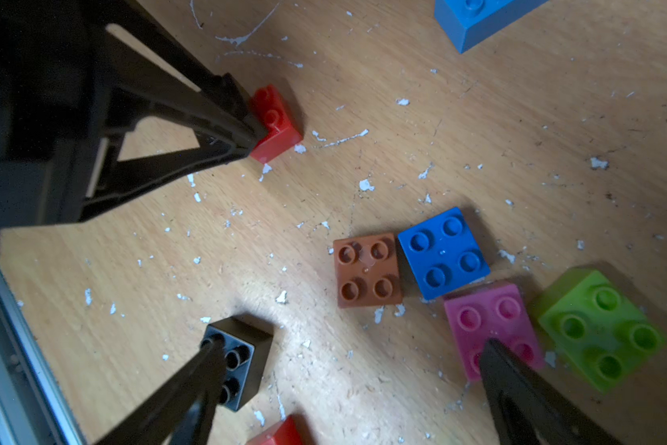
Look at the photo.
**Question:** Turning the camera which way, left or right, would succeed in moving the pink square at <488, 314> toward the centre of the frame?
A) right
B) left
**Answer:** A

**Question:** Holding the blue square at <440, 247> still, which way must the gripper be shifted, left or right as the camera sees it, to end up at the blue square at <440, 247>?
A) right
B) left
**Answer:** A

**Question:** Which vertical edge of the frame is not the closest one to the pink square at <488, 314>, right or left?
A) right
B) left
**Answer:** B

**Question:** Using the usual image convention with the origin at the top-left corner, which has a smaller row index: the blue square at <440, 247> or the green square at <600, 330>?
A) the blue square
B) the green square
**Answer:** A

**Question:** If you ran np.flipud on the photo, which side would the blue square at <440, 247> appear on, left or right?
A) right
B) left
**Answer:** A

